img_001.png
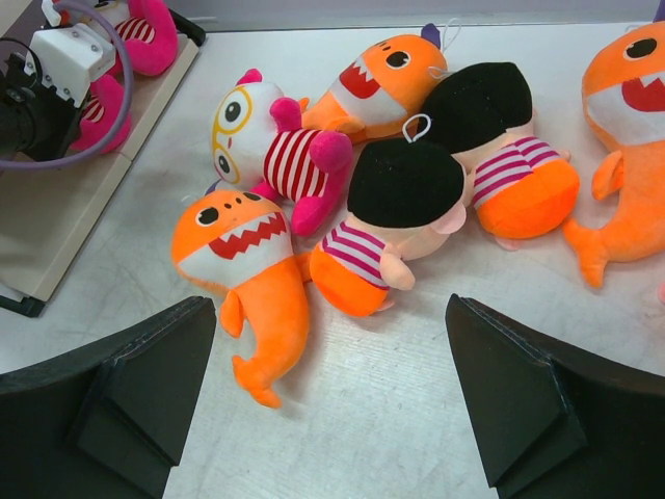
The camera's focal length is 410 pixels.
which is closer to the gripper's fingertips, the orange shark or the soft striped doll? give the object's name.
the orange shark
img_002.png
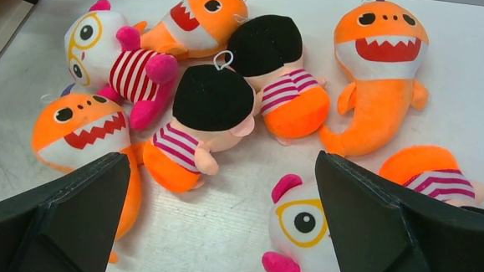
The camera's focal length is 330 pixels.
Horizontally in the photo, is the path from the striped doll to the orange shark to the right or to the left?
right
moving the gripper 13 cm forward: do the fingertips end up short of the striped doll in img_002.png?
yep
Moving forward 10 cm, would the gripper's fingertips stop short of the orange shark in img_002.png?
yep
